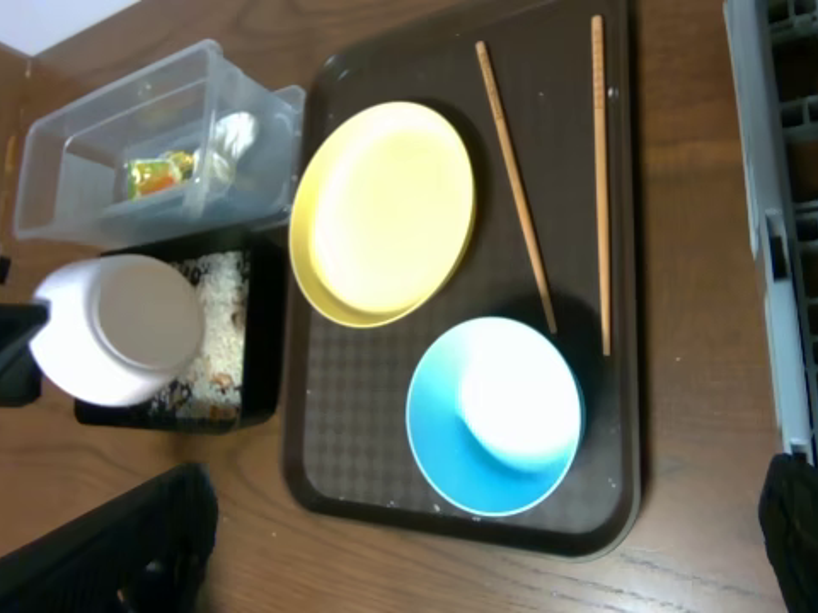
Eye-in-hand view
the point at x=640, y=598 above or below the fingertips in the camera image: below
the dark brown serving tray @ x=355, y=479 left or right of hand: left
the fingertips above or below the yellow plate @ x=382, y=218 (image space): below
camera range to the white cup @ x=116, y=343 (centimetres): 38.4
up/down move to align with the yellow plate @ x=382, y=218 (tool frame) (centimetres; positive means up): -5.4
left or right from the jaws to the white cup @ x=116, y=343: left
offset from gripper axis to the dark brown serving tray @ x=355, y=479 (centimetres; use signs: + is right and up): (-9.8, -23.6)
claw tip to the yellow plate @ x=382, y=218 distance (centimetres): 38.3
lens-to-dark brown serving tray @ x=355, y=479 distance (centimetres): 43.6
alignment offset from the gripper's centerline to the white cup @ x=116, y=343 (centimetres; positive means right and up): (-25.4, -11.3)
